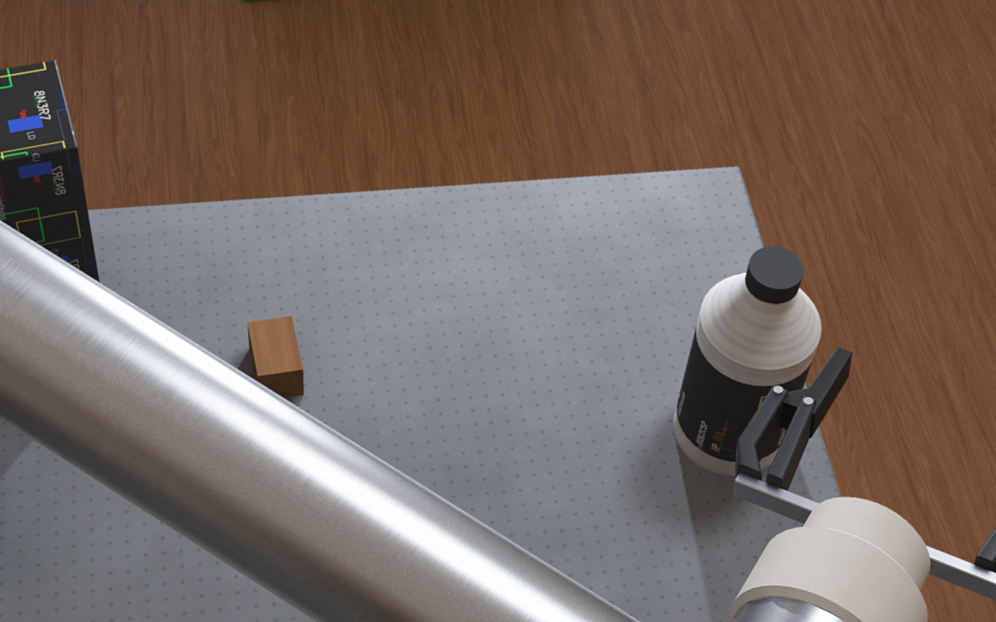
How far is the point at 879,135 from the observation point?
2568 millimetres

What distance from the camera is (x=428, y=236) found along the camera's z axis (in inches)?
47.12

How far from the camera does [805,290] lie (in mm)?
2386

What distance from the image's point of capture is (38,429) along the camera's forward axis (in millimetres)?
731

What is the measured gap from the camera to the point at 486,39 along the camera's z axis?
8.645 ft

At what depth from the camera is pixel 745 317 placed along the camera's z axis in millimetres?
1008

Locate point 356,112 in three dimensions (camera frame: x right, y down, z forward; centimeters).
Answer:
(-19.4, -27.4, 252.9)

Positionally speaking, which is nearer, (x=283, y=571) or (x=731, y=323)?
(x=283, y=571)

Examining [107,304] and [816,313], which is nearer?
[107,304]

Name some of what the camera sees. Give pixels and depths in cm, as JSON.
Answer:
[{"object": "bottle", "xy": [745, 357], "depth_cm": 101.2}]

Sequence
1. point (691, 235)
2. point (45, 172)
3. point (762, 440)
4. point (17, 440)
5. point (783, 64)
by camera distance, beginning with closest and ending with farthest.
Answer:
1. point (762, 440)
2. point (45, 172)
3. point (17, 440)
4. point (691, 235)
5. point (783, 64)

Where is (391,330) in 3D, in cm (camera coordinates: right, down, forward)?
(-6.6, 1.2, 114.8)

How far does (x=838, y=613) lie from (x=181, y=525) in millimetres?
263

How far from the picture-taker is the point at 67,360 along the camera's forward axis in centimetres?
72.0

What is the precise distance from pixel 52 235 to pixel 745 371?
39.4 cm

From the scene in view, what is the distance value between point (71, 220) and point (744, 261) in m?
0.44

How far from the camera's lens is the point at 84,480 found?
1066 mm

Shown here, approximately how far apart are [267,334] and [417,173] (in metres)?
1.38
